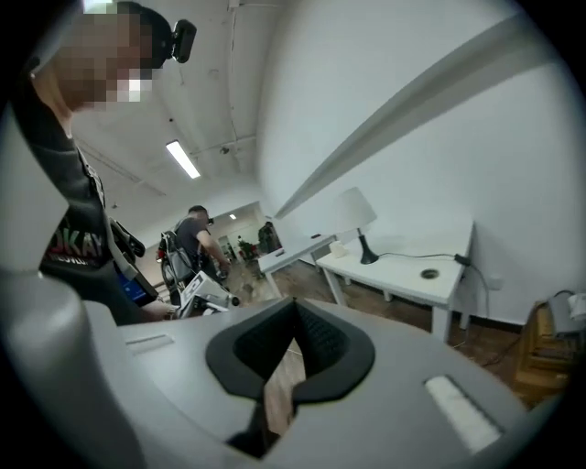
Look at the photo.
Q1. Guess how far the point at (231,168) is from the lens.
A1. Around 336.7 centimeters.

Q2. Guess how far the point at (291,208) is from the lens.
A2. Around 264.9 centimeters.

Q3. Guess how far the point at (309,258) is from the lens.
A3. Around 283.7 centimeters.

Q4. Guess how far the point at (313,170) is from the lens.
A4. Around 130.0 centimeters.

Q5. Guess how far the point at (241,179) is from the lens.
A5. Around 372.5 centimeters.

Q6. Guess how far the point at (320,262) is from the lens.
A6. Around 91.2 centimeters.

